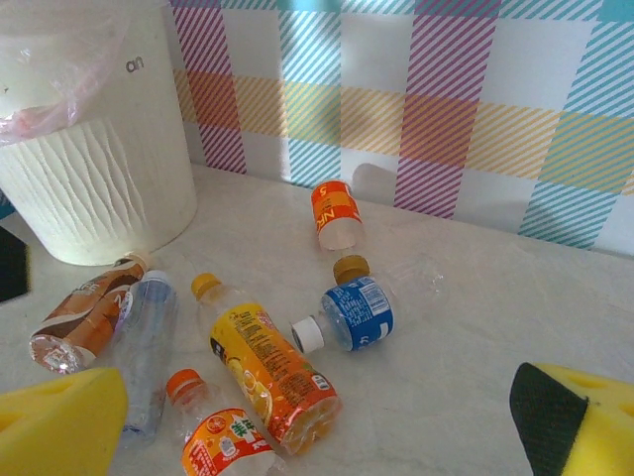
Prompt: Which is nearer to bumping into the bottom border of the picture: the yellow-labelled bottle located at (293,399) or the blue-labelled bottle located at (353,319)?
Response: The yellow-labelled bottle

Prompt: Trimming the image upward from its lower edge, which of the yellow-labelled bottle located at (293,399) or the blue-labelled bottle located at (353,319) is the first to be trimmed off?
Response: The yellow-labelled bottle

